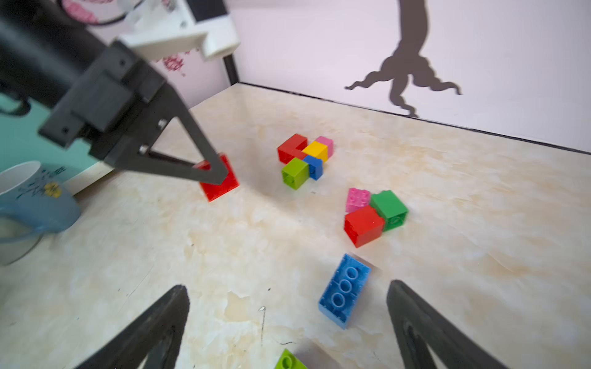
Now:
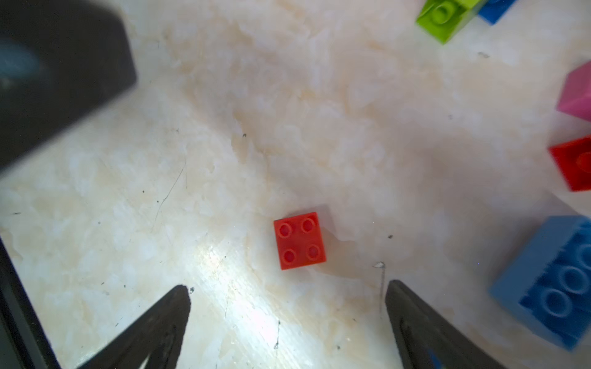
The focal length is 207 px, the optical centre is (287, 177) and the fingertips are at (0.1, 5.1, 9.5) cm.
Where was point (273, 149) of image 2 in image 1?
[208, 250]
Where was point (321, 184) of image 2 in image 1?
[232, 266]
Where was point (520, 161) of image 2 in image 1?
[332, 237]
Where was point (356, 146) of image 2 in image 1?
[253, 241]
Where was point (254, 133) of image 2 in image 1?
[198, 243]
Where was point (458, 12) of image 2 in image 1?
[293, 178]
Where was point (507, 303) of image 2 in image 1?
[320, 308]
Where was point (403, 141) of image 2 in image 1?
[277, 235]
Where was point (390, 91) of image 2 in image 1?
[271, 213]
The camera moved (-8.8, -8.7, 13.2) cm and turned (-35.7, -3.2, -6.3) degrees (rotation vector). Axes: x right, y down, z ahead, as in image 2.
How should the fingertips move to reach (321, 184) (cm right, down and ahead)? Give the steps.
In image 1: (232, 266)
Lens distortion: small
Corrected for the turn = (232, 266) rotated by (35.7, 3.2, 6.3) degrees = (245, 126)
Shift in x = 245 − 321 = -76 px
Pixels from centre = 245 − 287 = -42 px
Depth = (focal length × move right − pixels from centre × move ahead) / shift = (207 × (-8.8) − (-42) × 13.2) / (-76) = (-1821.6 − (-554.4)) / (-76) = -1267.2 / (-76) = 16.7 cm
Right of the camera = (x − centre x) × depth / focal length = (321 − 287) × 16.7 / 207 = 2.7 cm
Down from the camera = (y − centre y) × depth / focal length = (184 − 177) × 16.7 / 207 = 0.6 cm
Offset = (right, down, depth) − fingertips = (2.7, 0.6, 16.7) − (0.1, 5.1, 9.5) = (2.6, -4.5, 7.2) cm
If I closed now, would that point be between the fingertips? no
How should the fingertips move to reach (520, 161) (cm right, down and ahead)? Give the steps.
In image 1: (332, 237)
Lens distortion: small
Corrected for the turn = (332, 237) rotated by (35.7, 3.2, 6.3) degrees = (346, 109)
Shift in x = 346 − 520 = -174 px
Pixels from centre = 346 − 287 = 59 px
Depth = (focal length × move right − pixels from centre × move ahead) / shift = (207 × (-8.8) − 59 × 13.2) / (-174) = (-1821.6 − 778.8) / (-174) = -2600.4 / (-174) = 14.9 cm
Right of the camera = (x − centre x) × depth / focal length = (520 − 287) × 14.9 / 207 = 16.8 cm
Down from the camera = (y − centre y) × depth / focal length = (161 − 177) × 14.9 / 207 = -1.2 cm
Offset = (right, down, depth) − fingertips = (16.8, -1.2, 14.9) − (0.1, 5.1, 9.5) = (16.7, -6.3, 5.4) cm
If I closed now, would that point be between the fingertips? no
